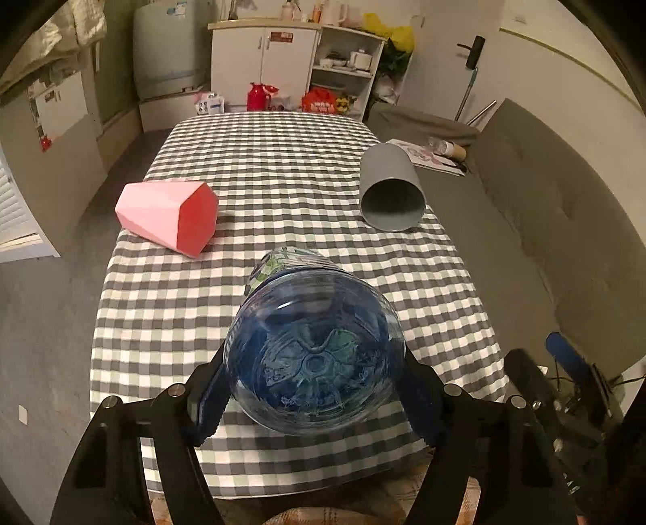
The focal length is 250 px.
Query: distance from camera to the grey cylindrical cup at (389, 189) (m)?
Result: 0.294 metres
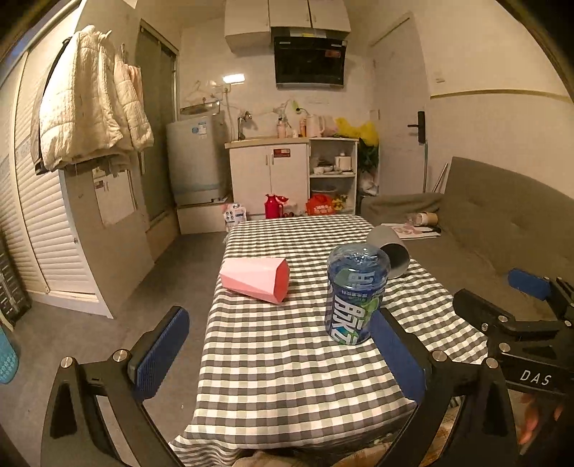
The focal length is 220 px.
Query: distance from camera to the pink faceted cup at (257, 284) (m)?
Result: 0.311 metres
